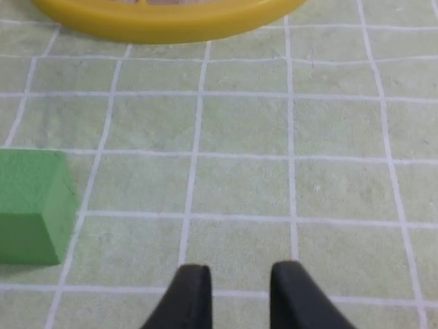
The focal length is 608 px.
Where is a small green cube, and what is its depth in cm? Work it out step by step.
Location: (17, 205)
Endpoints: (16, 265), (19, 148)
Span in the image = sqrt((19 - 16)^2 + (265 - 148)^2) = 117 px
True span ≈ 4.8 cm
Depth = focal length * true span / span in the image = 608 * 4.8 / 117 = 24.9 cm
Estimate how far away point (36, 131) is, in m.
0.318
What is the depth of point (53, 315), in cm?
24.1
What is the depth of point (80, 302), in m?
0.245
